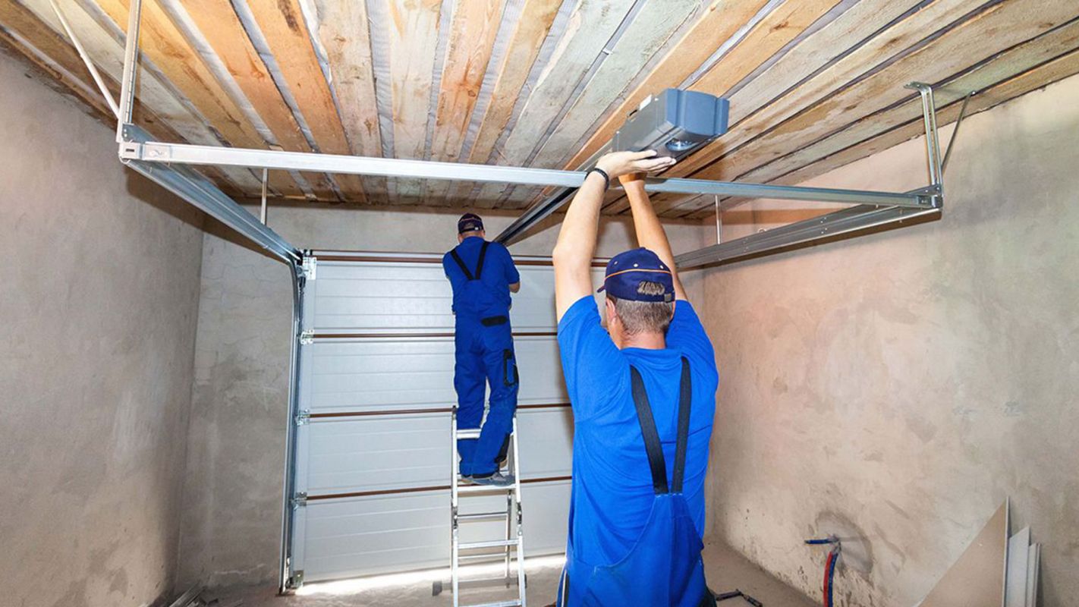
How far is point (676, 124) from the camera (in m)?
1.37
